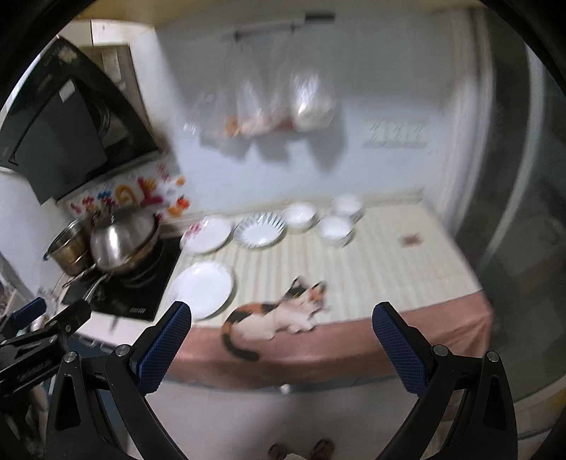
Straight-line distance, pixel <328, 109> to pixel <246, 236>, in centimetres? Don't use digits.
Fifty centimetres
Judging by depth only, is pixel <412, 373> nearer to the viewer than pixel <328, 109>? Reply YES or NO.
YES
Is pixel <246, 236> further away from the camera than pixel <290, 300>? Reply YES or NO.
YES
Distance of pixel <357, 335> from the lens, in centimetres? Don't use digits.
Forty-six centimetres
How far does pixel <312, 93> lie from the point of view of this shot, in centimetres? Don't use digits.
Forty-four centimetres
